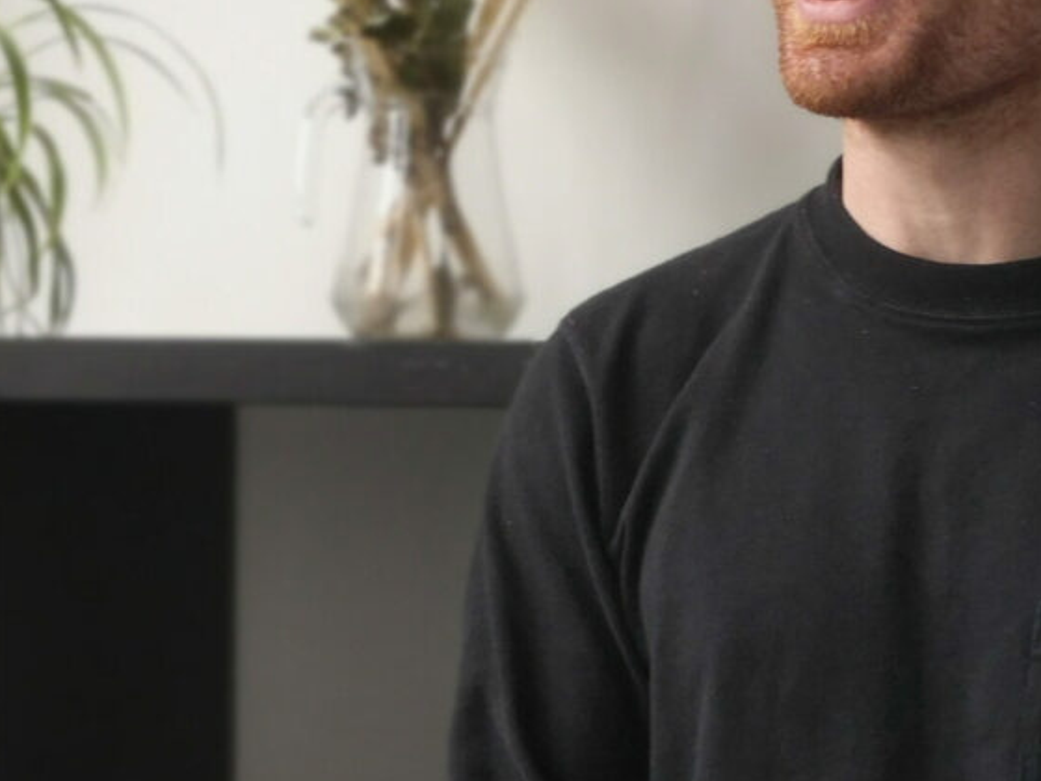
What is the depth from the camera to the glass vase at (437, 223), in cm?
191.6
